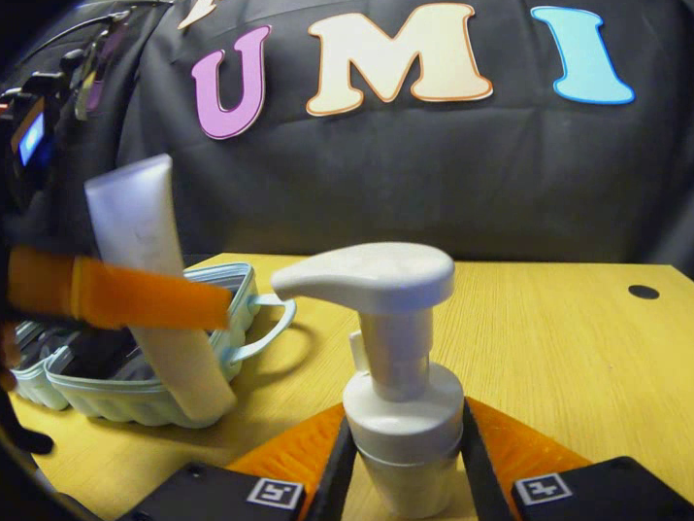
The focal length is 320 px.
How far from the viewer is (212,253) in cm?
85.7

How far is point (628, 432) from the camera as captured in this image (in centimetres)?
13.8

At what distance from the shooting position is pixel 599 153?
39.7 cm

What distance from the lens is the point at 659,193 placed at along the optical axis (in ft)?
1.187

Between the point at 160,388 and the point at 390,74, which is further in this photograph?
the point at 390,74

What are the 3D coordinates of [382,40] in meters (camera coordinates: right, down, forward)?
(0.042, -0.522, 0.494)

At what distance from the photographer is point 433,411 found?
9.4 centimetres

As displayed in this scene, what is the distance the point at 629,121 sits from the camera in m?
0.343

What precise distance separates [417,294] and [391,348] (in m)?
0.024

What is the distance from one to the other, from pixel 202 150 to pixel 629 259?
3.457 feet

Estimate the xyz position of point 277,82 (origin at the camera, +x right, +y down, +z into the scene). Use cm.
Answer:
(-18.5, -45.8, 59.5)

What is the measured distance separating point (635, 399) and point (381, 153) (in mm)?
598

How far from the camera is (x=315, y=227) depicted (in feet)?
2.285

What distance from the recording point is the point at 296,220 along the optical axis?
2.317 feet

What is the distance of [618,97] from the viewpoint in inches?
13.27

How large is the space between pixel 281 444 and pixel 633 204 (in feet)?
2.216

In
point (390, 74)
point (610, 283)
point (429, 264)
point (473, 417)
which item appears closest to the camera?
point (429, 264)

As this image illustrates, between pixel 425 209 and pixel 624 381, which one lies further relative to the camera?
pixel 425 209

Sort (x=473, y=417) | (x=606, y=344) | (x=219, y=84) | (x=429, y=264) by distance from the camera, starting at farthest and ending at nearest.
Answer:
(x=219, y=84)
(x=606, y=344)
(x=473, y=417)
(x=429, y=264)

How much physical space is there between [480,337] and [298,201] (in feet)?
1.671

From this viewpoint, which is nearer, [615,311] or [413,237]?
[615,311]

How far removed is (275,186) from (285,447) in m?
0.668

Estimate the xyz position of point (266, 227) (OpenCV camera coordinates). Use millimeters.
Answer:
(-201, -90, 747)
